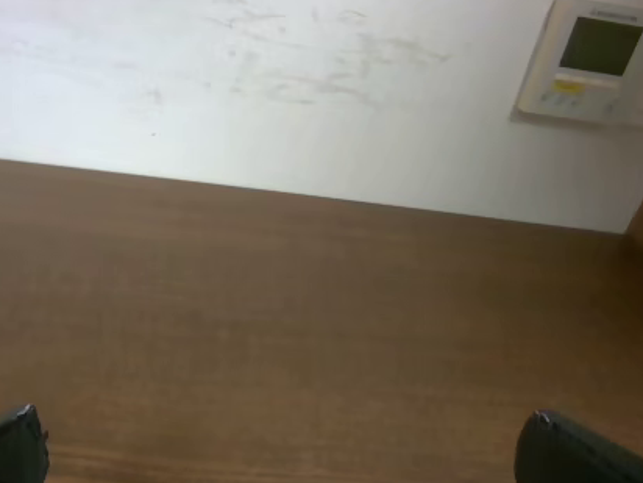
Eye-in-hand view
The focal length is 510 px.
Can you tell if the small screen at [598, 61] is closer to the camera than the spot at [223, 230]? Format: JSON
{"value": false}

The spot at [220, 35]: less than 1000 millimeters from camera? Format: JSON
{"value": true}

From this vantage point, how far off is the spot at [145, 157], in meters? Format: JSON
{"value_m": 0.589}

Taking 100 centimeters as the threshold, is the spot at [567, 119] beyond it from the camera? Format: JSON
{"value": false}

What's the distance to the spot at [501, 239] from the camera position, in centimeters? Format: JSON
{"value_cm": 63.5}

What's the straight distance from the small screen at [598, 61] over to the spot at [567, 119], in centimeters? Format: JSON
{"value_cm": 7.1}

